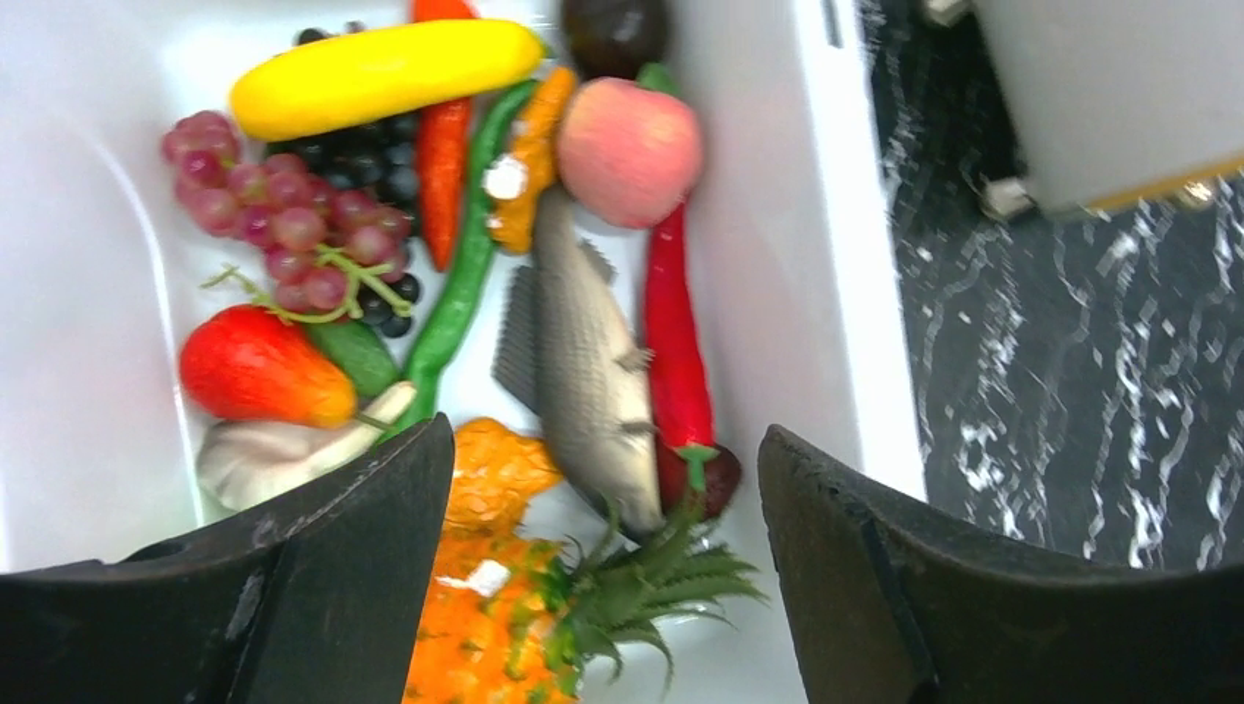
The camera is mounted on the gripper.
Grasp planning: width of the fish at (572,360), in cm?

7.2 cm

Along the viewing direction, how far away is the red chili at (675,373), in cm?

32.8 cm

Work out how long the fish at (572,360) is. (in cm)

15.4 cm

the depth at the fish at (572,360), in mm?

328 mm

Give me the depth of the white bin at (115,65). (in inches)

10.6 in

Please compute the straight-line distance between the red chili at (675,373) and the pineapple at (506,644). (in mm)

150 mm

